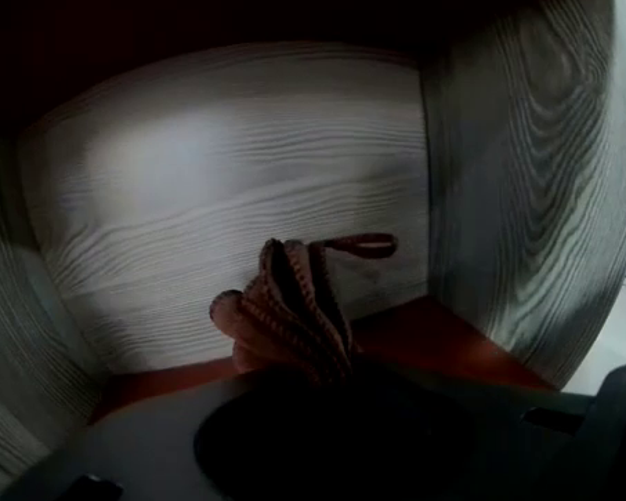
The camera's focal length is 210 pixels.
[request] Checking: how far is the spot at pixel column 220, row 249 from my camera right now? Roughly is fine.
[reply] Approx. 12cm
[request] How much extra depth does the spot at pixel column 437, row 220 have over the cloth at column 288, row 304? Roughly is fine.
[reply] Approx. 6cm
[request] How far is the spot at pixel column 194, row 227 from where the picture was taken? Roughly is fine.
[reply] Approx. 11cm
